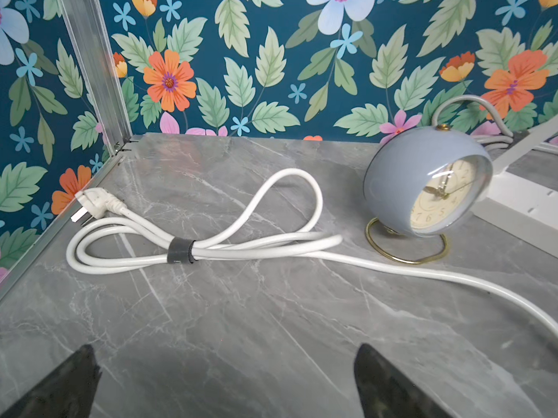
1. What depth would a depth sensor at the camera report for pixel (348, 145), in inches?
Somewhere near 17.6 inches.
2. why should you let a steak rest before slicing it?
resting helps it keep more of its juices when you cut it.
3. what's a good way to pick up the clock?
gently, by the top handle
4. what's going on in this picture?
a bundled white power cord with a plug lies on a grey marbled surface next to a round blue-grey clock, with floral wallpaper behind and two dark gripper fingers at the bottom.
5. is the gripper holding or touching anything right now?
no, its fingers are open and there's nothing between them.
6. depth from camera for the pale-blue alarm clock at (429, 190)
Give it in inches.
That's 9.1 inches.
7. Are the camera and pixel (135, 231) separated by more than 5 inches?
yes
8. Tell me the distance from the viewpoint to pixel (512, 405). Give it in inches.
It's roughly 7.5 inches from the lens.
